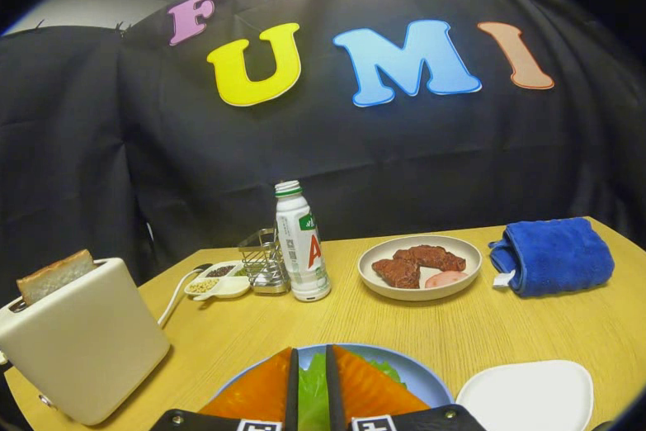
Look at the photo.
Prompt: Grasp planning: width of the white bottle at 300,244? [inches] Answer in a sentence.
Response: I'd say 2.3 inches.

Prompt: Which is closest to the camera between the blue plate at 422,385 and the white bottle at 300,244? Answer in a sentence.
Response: The closer one is the blue plate.

